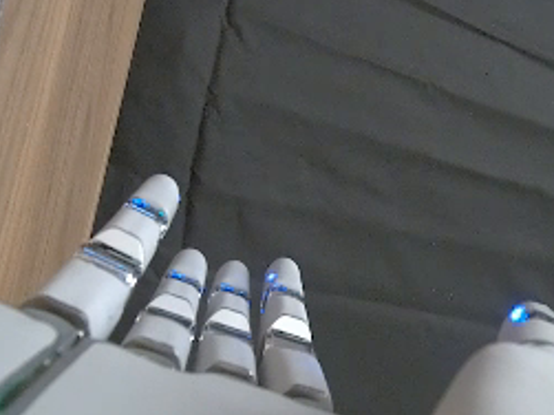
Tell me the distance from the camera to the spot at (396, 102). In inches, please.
The spot at (396, 102) has a depth from the camera of 26.1 in.
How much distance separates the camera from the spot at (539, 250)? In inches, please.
Seen from the camera, the spot at (539, 250) lies at a depth of 28.6 in.
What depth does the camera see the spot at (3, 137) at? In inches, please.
The distance between the lens and the spot at (3, 137) is 11.6 in.
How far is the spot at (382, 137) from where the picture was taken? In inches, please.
The spot at (382, 137) is at a depth of 26.2 in.
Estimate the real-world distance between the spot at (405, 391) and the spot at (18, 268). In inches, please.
The 3D distance between the spot at (405, 391) and the spot at (18, 268) comes to 22.3 in.
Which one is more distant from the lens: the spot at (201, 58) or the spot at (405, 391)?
Out of the spot at (201, 58) and the spot at (405, 391), the one further from the camera is the spot at (405, 391).
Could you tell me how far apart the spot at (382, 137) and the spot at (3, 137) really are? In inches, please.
The estimated distance from the spot at (3, 137) to the spot at (382, 137) is 18.8 in.
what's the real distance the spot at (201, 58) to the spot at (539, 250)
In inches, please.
A string stretched from the spot at (201, 58) to the spot at (539, 250) would measure 22.0 in.
